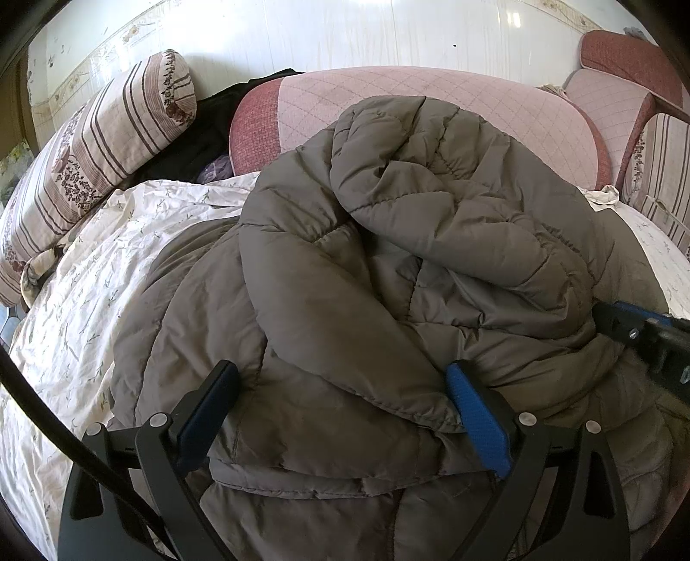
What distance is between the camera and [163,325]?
0.126 meters

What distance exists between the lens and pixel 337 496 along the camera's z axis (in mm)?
90

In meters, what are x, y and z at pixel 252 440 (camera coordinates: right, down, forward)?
(-0.036, 0.061, 0.089)

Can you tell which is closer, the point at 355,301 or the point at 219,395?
the point at 219,395

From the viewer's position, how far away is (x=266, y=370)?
0.348 ft

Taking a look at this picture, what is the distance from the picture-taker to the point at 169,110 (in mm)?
302

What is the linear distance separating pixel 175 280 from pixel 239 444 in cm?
11.5

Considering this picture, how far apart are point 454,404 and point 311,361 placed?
6.0cm

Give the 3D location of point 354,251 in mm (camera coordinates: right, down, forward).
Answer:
(5, -17, 124)

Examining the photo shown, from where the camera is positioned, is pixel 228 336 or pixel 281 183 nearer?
pixel 228 336

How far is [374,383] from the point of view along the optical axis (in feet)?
0.302

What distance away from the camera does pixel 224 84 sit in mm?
478

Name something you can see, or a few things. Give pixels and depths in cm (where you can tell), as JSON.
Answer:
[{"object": "striped bolster pillow", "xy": [95, 143]}, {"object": "pink quilted cushion", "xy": [437, 83], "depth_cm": 32.0}, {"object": "large olive-grey quilted puffer jacket", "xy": [388, 268], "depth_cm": 12.5}]

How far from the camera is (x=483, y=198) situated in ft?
0.412

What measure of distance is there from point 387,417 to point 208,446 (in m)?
0.068

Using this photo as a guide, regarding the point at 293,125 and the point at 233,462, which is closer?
the point at 233,462

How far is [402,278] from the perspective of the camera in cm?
12.4

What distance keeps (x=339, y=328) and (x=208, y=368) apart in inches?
2.47
